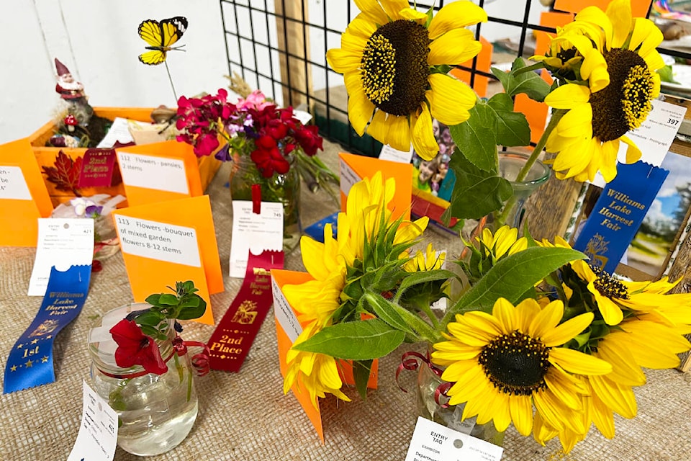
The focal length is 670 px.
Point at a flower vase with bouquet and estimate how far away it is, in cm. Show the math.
Pixel: (257, 149)
Endpoints: (181, 97), (332, 194)
Size in the image = √((332 − 181)² + (194 − 97)²) = 179 px
Actual size ≈ 19.7 cm
Distance = focal length × actual size / size in the image = 670 × 19.7 / 179 = 73.7 cm
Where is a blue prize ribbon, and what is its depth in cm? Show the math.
Pixel: (620, 213)
Endpoints: (589, 263), (648, 164)
Size in the image = √((648 − 589)² + (263 − 164)²) = 115 px
Actual size ≈ 10.9 cm
Distance = focal length × actual size / size in the image = 670 × 10.9 / 115 = 63.5 cm
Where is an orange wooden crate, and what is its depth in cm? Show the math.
Pixel: (73, 153)
Endpoints: (34, 153), (220, 162)
Size in the image = √((220 − 34)² + (162 − 153)²) = 186 px
Actual size ≈ 24.9 cm
Distance = focal length × actual size / size in the image = 670 × 24.9 / 186 = 89.7 cm
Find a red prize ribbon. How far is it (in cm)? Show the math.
Pixel: (244, 314)
Endpoints: (219, 369), (273, 252)
Size in the image = √((273 − 219)² + (369 − 252)²) = 129 px
Actual size ≈ 13.2 cm
Distance = focal length × actual size / size in the image = 670 × 13.2 / 129 = 68.6 cm
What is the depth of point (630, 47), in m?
0.44
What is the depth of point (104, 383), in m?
0.53
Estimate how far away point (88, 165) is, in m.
0.83
